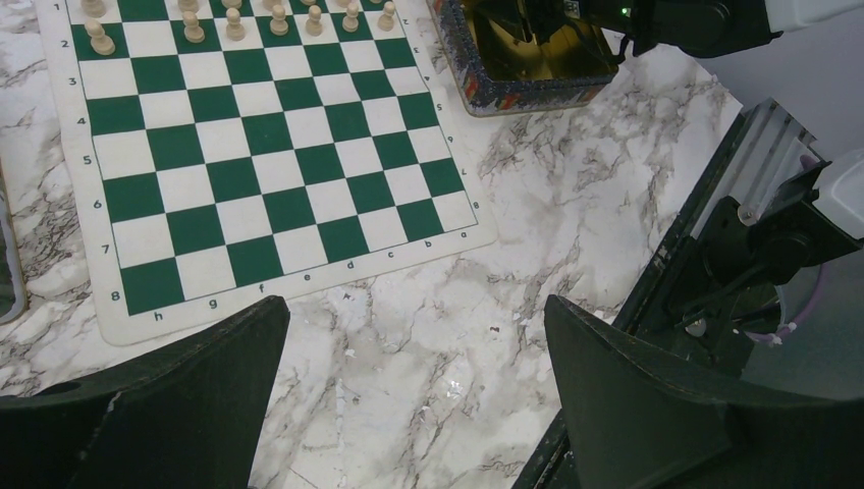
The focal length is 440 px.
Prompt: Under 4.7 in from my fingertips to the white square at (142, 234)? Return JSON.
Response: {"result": false}

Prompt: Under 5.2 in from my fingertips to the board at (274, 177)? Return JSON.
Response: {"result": false}

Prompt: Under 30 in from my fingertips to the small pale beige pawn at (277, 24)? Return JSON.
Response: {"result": true}

